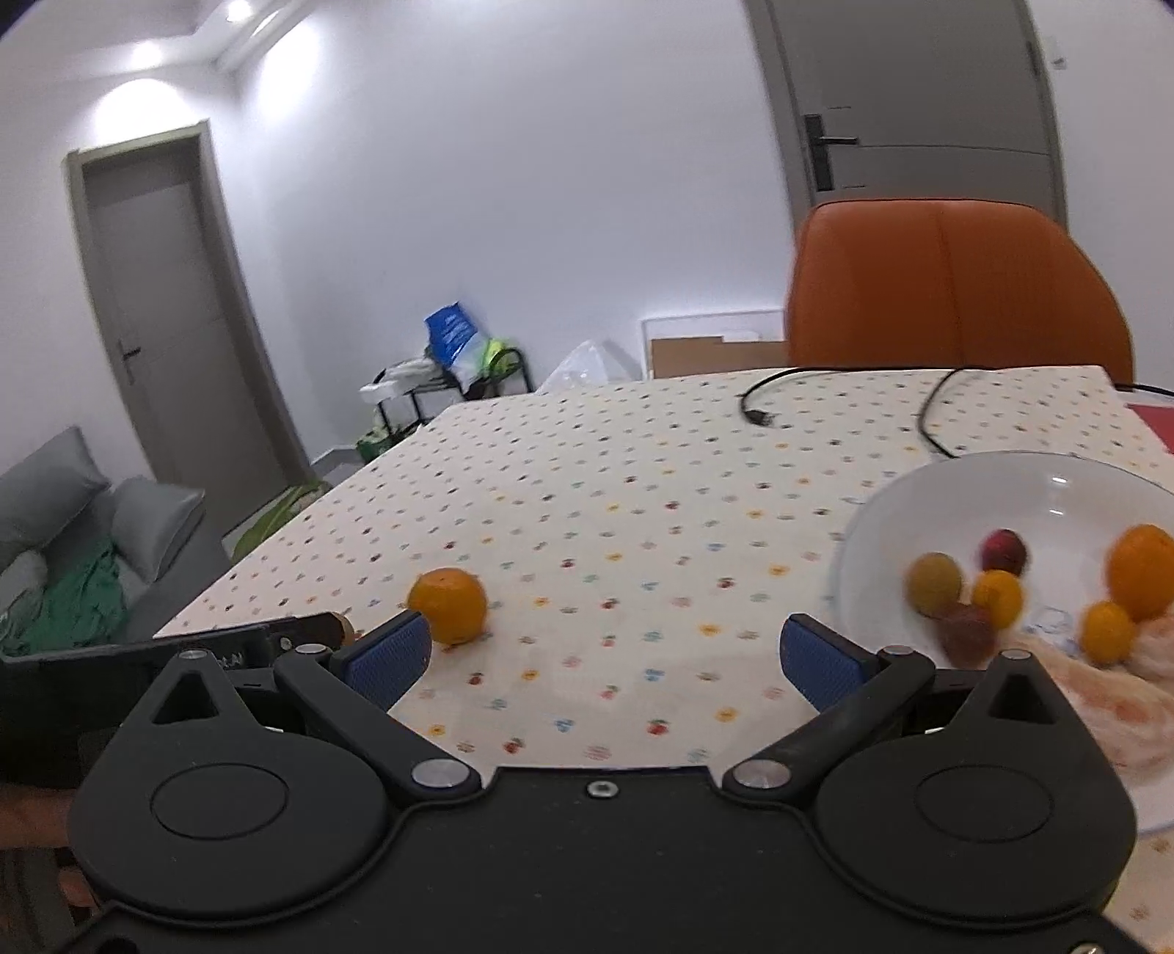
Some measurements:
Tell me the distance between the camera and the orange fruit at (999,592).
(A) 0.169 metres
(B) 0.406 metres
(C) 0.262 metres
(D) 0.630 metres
(A) 0.169 metres
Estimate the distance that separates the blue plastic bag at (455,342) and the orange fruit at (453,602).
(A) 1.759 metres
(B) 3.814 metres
(A) 1.759 metres
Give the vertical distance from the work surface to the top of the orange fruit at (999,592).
0.028 metres.
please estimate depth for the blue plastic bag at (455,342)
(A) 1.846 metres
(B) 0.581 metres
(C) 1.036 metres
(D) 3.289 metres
(A) 1.846 metres
